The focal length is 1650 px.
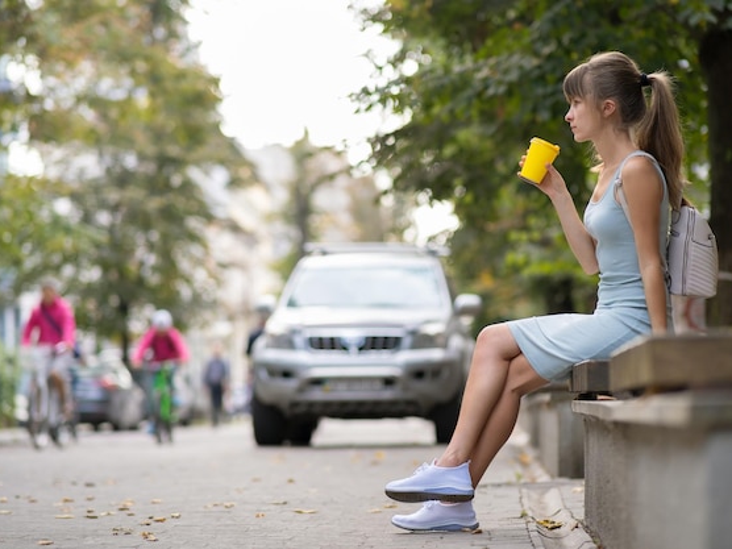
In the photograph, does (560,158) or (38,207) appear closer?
(560,158)

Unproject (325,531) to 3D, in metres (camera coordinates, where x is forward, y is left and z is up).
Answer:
(7.37, 0.18, -1.15)

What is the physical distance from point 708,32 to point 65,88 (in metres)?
12.6

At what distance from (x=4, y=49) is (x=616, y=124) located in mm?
16359

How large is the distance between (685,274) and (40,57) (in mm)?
17188

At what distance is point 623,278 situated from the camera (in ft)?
20.4

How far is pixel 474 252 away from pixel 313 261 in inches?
315

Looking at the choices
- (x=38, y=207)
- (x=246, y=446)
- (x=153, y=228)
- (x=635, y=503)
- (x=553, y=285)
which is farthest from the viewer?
(x=153, y=228)

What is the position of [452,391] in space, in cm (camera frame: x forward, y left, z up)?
(1592, -83, -113)

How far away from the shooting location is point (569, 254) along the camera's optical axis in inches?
875

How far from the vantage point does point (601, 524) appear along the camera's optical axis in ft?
20.0

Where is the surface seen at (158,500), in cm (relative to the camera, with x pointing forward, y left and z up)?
(940, 118, -129)

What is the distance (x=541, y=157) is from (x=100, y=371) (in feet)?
87.0

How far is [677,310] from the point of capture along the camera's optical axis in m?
15.2

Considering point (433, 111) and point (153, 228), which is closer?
point (433, 111)

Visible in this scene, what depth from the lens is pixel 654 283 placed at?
5.96 meters

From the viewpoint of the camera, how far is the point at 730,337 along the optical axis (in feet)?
12.2

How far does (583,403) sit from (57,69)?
17.5 meters

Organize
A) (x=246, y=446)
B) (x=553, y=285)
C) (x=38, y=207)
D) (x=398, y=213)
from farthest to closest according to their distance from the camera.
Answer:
(x=398, y=213) > (x=553, y=285) > (x=38, y=207) > (x=246, y=446)

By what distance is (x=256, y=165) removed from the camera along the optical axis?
43501 mm

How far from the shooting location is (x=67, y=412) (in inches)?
775

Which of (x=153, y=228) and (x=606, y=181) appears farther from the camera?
(x=153, y=228)

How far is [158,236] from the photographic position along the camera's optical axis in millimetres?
41150
